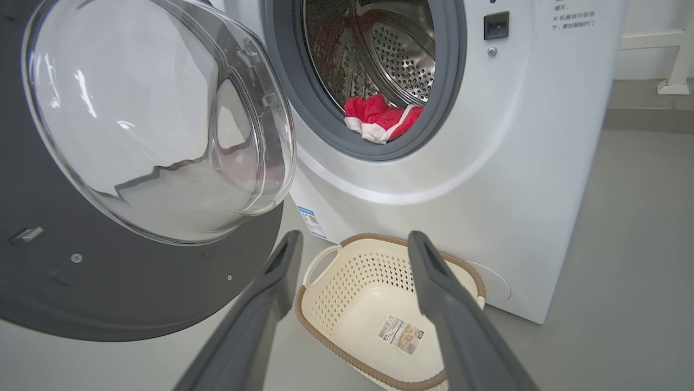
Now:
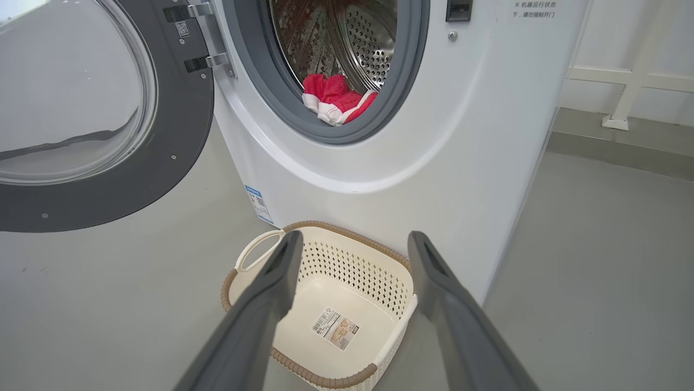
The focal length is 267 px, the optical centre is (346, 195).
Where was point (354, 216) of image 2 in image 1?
[407, 226]
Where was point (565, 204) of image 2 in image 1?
[628, 185]
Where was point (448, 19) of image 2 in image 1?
[486, 37]
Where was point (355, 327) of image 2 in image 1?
[420, 332]
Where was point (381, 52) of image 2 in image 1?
[411, 61]
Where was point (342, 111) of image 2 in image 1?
[386, 128]
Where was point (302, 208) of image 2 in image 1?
[355, 223]
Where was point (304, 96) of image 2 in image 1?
[347, 120]
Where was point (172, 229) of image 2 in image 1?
hidden
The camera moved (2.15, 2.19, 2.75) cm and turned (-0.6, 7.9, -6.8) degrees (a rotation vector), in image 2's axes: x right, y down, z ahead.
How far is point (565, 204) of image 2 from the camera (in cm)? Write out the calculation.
In image 1: (628, 185)
Lens distortion: too large to triangulate
Estimated depth ≈ 67.4 cm
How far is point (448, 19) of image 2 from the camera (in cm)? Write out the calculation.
In image 1: (486, 37)
Lens distortion: small
Corrected for the turn = (486, 37) rotated by (0.6, -7.9, 6.8) degrees = (459, 58)
Parallax in y = 58 − 19 = 39 px
Pixels from centre = 58 − 195 = -137 px
Depth = (focal length × move down − pixels from centre × move ahead) / parallax = (267 × 2.19 − (-137) × 2.75) / 39 = (584.73 − (-376.75)) / 39 = 961.48 / 39 = 24.7 cm
